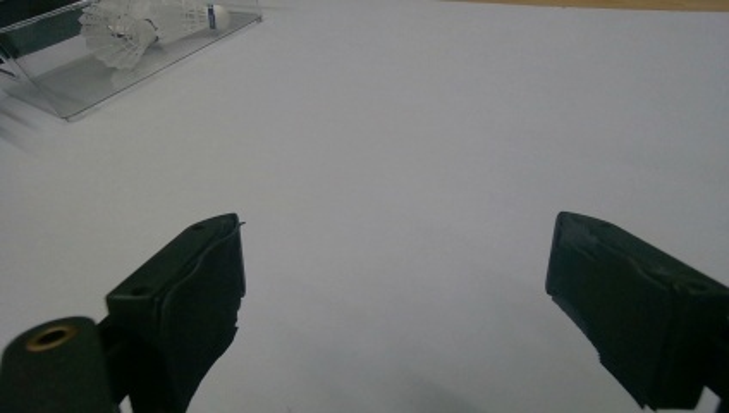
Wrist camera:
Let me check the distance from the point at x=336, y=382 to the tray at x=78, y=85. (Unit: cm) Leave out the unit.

35.4

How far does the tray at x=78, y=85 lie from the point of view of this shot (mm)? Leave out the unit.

329

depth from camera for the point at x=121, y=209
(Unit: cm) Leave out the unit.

22.6

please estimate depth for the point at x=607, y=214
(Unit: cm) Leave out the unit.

17.8

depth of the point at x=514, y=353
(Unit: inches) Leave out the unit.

5.3

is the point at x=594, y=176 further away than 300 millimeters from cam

No.

